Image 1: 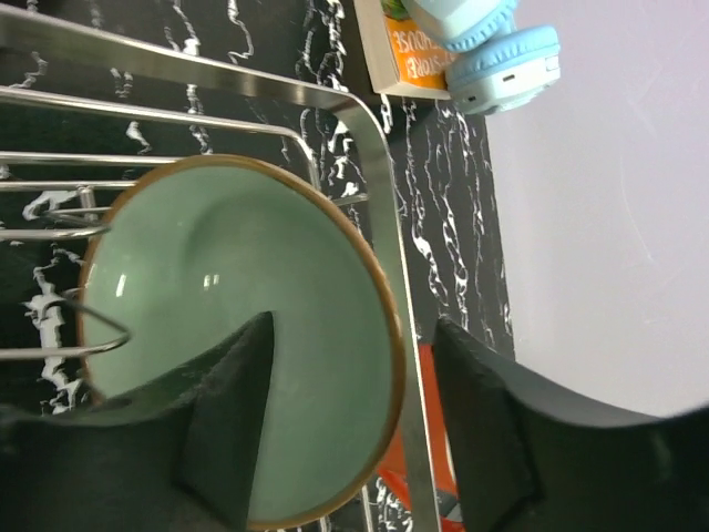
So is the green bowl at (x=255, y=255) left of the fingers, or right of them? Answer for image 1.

Left.

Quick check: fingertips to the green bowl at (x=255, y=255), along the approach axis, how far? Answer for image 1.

About 0.015 m.

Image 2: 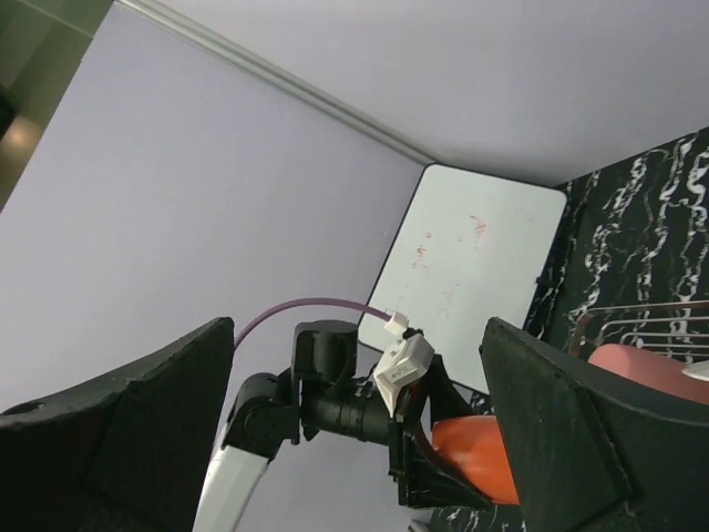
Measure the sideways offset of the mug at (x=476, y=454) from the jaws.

Right: 0.110 m.

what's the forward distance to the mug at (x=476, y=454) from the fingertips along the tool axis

About 0.044 m.

